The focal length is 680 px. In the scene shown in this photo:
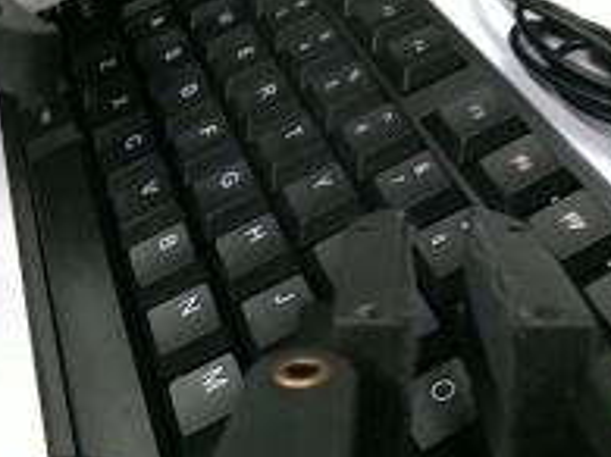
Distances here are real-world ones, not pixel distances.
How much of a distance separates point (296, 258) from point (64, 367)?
0.06 m

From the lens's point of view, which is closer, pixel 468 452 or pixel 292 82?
pixel 468 452

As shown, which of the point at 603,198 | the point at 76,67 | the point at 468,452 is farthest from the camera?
the point at 76,67

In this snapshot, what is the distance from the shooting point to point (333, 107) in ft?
0.56

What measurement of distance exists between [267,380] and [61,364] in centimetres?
10.2

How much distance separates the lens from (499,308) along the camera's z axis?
77mm

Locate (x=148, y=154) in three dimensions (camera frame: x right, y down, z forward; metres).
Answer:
(-0.040, -0.019, 0.182)

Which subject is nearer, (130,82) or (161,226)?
(161,226)

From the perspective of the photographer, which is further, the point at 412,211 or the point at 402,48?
the point at 402,48

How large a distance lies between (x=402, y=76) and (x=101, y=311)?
0.09 m

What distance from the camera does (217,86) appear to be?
0.642 ft

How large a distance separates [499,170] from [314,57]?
6.6 cm

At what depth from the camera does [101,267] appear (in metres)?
0.16

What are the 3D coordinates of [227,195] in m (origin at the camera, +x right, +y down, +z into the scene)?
(-0.018, -0.008, 0.165)

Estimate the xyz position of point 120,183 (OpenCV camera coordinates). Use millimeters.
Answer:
(-47, -12, 178)

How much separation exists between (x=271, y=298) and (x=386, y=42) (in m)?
0.08

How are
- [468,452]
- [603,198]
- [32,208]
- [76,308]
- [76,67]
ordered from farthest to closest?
[76,67] > [32,208] > [76,308] > [603,198] > [468,452]

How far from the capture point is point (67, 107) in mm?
204

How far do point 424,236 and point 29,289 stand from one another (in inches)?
3.79

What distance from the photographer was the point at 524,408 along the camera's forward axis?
0.237ft

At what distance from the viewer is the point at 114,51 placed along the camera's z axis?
0.21 m

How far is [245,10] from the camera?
8.37 inches

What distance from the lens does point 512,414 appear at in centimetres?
7.3
